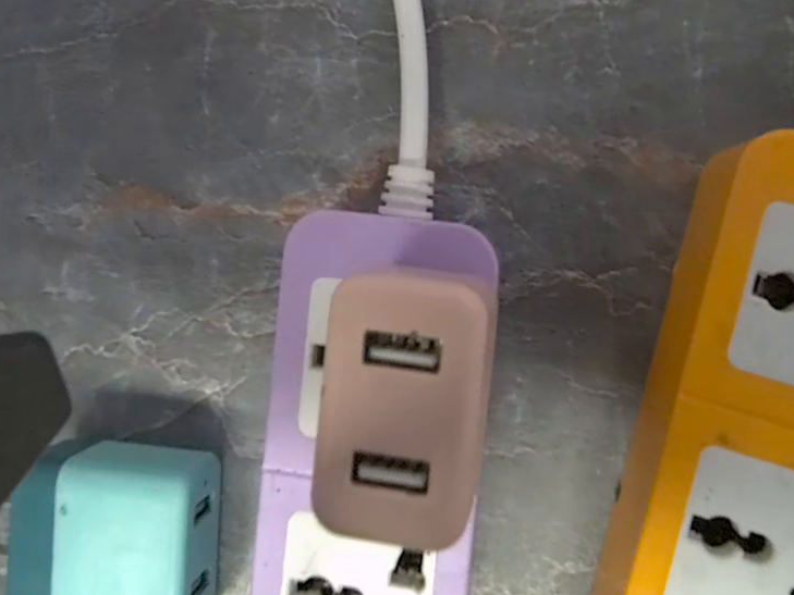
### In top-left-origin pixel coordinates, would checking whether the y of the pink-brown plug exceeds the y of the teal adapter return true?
no

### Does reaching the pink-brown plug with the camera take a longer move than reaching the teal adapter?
no

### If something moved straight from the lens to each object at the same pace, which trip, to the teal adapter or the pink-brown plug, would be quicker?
the pink-brown plug

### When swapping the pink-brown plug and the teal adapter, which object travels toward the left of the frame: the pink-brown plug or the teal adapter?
the pink-brown plug

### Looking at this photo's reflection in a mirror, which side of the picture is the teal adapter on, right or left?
right

